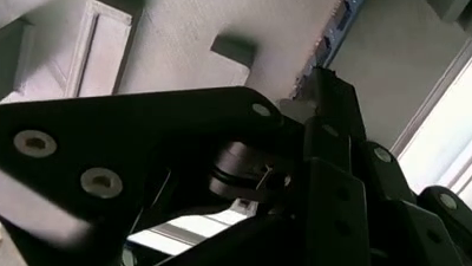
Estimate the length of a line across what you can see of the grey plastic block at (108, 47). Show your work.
Actual size ≈ 1.8 cm
Endpoints: (78, 37), (127, 53)
Size in the image = √((127 − 78)² + (53 − 37)²) = 52 px
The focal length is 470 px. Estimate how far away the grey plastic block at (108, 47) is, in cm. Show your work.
Depth = focal length × actual size ÷ size in the image = 470 × 1.8 ÷ 52 = 16.3 cm
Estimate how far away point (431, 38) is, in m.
0.184
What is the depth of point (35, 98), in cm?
20.5
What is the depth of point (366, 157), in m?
0.126
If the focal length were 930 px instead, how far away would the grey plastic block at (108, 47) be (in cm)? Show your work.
Depth = focal length × actual size ÷ size in the image = 930 × 1.8 ÷ 52 = 32.2 cm
